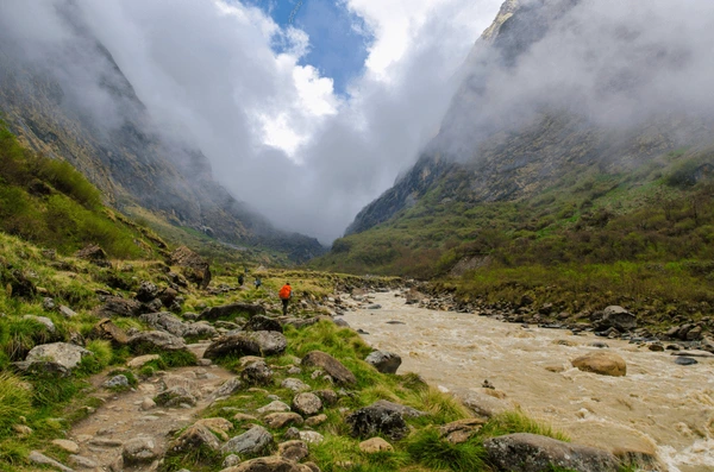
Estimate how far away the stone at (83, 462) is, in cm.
447.5
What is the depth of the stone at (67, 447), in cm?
467.2
